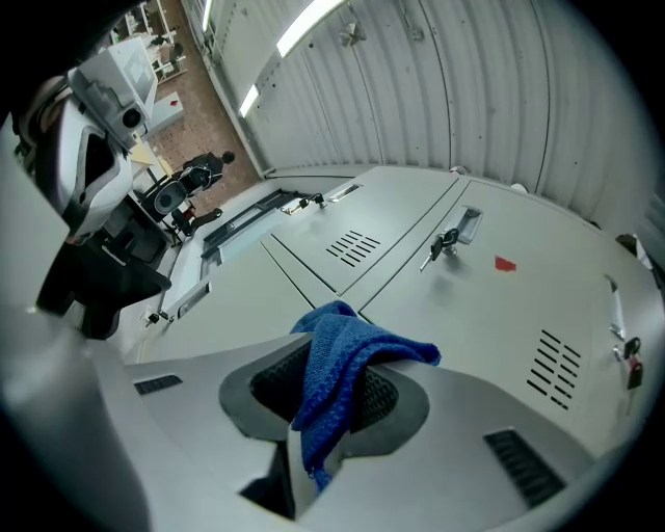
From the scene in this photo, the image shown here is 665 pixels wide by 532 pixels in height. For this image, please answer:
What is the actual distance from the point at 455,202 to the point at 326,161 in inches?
95.34

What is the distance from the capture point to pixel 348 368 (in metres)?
0.073

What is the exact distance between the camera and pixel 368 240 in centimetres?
23.8

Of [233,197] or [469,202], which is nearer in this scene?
[469,202]

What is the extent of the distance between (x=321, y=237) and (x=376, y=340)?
222mm

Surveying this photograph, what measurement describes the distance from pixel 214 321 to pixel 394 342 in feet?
0.868

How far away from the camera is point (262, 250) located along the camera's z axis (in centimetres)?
31.3

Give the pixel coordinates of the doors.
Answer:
[489,313]

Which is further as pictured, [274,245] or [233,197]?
[233,197]

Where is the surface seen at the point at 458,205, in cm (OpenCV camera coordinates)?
(23.5, -10.4, 23.4)

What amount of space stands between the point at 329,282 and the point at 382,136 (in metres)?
1.776

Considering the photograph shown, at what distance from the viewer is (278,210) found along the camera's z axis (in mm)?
2767

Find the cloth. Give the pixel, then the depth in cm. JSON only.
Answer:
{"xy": [347, 358], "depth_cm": 7.5}

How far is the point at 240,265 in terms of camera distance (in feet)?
0.987

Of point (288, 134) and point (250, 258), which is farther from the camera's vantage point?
point (288, 134)

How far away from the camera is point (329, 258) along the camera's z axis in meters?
0.237

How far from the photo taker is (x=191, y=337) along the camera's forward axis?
0.656 ft

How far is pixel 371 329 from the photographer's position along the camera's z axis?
92 mm

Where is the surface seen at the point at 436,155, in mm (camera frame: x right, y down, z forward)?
(923, -931, 1065)
